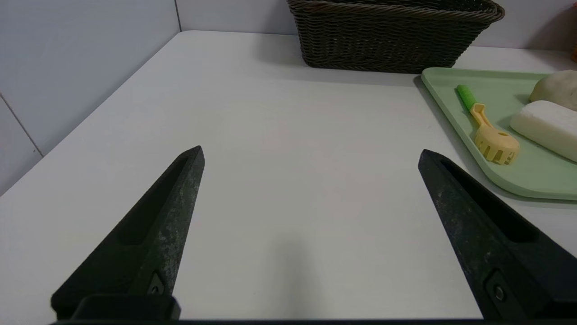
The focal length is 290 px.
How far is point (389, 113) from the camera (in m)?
0.357
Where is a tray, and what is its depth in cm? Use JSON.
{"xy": [496, 180], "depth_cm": 26.3}
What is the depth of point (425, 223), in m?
0.231
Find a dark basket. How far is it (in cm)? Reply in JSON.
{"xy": [392, 36], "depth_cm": 40.3}
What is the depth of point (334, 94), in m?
0.393
